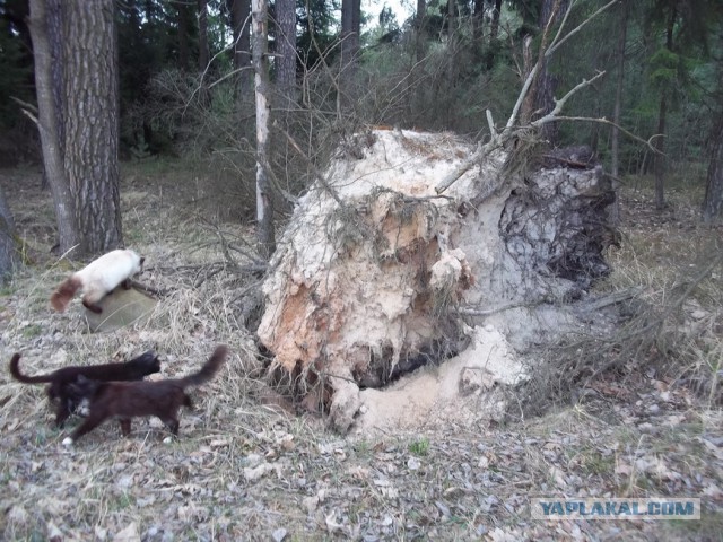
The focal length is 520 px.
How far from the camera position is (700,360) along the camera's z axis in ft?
15.5

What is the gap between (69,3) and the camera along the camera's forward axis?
6531 millimetres

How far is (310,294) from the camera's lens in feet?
16.2

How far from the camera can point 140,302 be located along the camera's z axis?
5.25 metres

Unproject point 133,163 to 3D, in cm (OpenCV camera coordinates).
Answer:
(-688, -326, 1578)

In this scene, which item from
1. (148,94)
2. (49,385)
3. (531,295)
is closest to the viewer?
(49,385)

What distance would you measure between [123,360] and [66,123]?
12.9 ft

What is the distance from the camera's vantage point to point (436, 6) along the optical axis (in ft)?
50.9

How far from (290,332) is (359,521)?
2.17 m

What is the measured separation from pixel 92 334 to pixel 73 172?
3.02 meters

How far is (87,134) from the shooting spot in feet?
22.4

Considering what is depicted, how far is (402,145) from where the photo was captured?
559cm

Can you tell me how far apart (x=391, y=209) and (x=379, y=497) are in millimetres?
2599

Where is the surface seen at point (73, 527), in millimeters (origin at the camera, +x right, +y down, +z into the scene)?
(-1551, 1387, 2818)

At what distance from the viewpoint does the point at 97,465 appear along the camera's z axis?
3.26 m

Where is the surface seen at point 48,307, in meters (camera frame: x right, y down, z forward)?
(-3.29, 0.39, 5.48)

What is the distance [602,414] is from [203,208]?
7936 millimetres

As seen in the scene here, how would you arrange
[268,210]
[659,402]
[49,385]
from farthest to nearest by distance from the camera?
[268,210] → [659,402] → [49,385]

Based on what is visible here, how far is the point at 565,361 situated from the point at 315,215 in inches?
110

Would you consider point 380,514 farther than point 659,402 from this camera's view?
No

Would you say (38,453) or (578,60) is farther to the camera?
(578,60)

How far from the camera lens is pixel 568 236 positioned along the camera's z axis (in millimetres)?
5805

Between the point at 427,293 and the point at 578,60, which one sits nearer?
the point at 427,293
